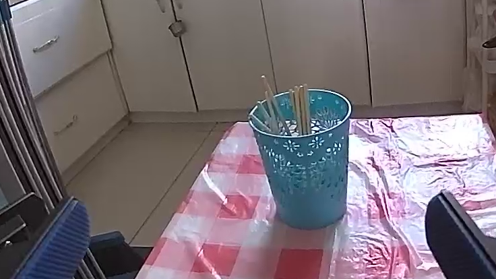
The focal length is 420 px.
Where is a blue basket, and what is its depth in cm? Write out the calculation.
Location: (304, 167)
Opposite edges: (266, 173), (347, 149)
Size in pixels = sqrt((347 - 266)**2 + (173 - 149)**2) = 84 px
Actual size ~ 10.7 cm
Depth = focal length * actual size / size in pixels = 420 * 10.7 / 84 = 53.5 cm
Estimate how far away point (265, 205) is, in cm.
60.0
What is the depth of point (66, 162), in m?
1.492
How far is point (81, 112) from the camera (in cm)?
158.6
